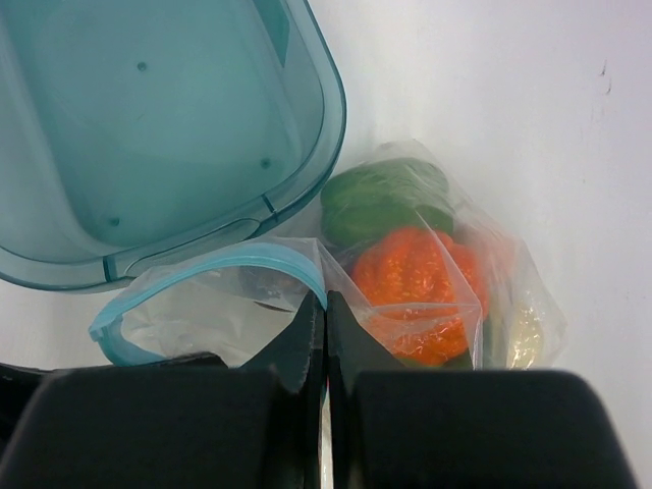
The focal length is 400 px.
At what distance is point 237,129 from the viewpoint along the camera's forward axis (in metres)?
0.33

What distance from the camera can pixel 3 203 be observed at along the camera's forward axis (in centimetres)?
26.5

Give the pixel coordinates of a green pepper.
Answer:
[384,199]

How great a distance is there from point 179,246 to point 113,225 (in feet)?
0.38

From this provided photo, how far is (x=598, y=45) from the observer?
0.38 meters

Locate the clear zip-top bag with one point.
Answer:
(409,306)

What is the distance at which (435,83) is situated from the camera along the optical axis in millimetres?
356

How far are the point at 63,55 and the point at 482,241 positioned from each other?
1.257ft

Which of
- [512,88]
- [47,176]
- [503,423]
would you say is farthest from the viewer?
[512,88]

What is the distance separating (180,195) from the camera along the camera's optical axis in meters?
0.32

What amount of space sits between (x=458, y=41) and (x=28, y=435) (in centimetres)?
41.8

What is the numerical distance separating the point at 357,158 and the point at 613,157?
0.24 meters

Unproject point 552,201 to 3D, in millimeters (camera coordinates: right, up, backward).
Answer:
(195, 42, -347)

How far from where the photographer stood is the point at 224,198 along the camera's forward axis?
1.064ft

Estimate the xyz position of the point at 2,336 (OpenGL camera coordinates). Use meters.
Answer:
(-0.243, -0.065, -0.293)

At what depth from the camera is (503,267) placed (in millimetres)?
328

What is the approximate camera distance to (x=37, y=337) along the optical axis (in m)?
0.29

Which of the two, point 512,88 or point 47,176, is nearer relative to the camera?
point 47,176

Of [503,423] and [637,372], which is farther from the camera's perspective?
[637,372]
